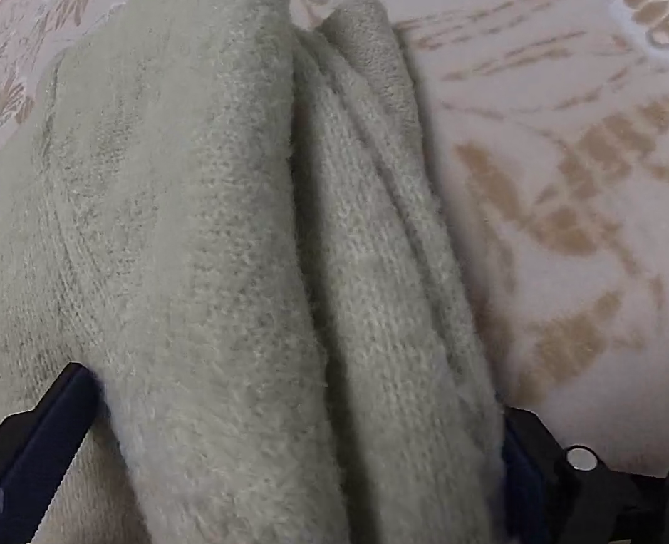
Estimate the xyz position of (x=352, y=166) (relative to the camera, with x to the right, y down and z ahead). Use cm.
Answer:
(0.5, -2.5, 10.5)

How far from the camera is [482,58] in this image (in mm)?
127

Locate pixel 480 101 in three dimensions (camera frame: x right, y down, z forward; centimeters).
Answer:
(4.7, -5.1, 12.4)

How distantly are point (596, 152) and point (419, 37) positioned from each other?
7.3cm

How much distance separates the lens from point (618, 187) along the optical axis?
10.1 centimetres

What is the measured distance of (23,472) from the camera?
2.63 inches

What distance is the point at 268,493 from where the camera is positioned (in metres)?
0.078

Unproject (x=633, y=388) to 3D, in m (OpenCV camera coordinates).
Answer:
(0.076, 0.030, 0.089)

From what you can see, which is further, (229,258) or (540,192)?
(540,192)

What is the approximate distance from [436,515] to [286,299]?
0.190 feet

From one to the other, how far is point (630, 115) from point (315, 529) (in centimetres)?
13.3

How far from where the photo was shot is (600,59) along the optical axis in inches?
4.28

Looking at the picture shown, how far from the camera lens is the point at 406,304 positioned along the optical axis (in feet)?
0.313

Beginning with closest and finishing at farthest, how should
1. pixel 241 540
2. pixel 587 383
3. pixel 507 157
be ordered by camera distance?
1. pixel 241 540
2. pixel 587 383
3. pixel 507 157

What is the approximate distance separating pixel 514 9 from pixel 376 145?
79 millimetres

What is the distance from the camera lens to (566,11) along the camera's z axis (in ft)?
0.380

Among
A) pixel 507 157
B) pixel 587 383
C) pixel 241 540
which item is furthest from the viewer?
pixel 507 157

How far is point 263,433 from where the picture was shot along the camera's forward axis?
0.081 meters

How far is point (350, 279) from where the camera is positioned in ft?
0.321

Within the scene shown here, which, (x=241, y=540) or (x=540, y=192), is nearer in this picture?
(x=241, y=540)

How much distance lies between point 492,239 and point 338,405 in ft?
0.197

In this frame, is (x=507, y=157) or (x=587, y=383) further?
(x=507, y=157)

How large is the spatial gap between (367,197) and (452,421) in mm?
54
